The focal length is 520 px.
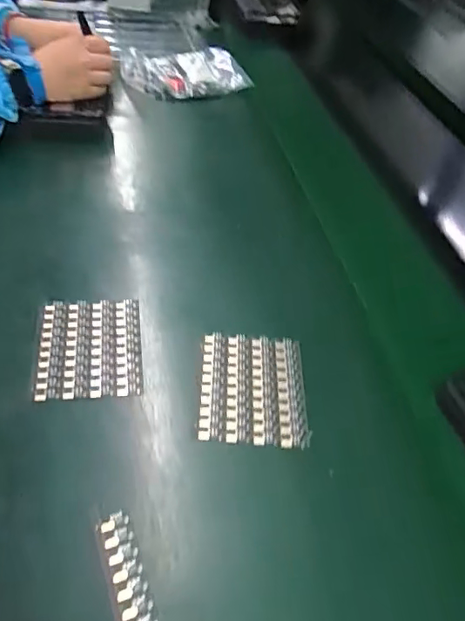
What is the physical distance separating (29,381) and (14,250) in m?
0.18

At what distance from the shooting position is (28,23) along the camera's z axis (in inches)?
26.54

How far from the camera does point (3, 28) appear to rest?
660 millimetres

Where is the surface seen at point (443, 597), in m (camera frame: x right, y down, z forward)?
(0.163, 0.222, 0.417)

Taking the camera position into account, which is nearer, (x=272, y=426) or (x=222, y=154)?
(x=272, y=426)

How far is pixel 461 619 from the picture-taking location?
0.41 meters

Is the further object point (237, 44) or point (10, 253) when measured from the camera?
point (237, 44)

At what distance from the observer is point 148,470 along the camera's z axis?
0.35 metres

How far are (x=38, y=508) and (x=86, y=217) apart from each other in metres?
0.31

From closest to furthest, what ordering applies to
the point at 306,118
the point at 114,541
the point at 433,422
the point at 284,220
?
the point at 114,541
the point at 433,422
the point at 284,220
the point at 306,118

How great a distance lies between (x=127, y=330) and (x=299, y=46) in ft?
2.82

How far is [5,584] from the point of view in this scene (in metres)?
0.30

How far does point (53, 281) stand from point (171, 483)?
0.23m

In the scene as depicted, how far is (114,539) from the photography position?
31.7cm

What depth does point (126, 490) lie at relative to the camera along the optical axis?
1.103ft

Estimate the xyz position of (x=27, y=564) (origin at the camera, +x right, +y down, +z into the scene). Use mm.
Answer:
(-122, 150, 304)

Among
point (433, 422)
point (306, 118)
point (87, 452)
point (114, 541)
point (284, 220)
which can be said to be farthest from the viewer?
point (306, 118)

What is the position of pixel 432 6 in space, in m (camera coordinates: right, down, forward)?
(0.567, -0.866, 1.497)

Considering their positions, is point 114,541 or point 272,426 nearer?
point 114,541

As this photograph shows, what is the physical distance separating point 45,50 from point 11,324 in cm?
39.9

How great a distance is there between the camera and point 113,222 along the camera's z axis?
0.53 m

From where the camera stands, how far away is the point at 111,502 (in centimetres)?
33.0

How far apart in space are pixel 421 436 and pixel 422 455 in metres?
0.02
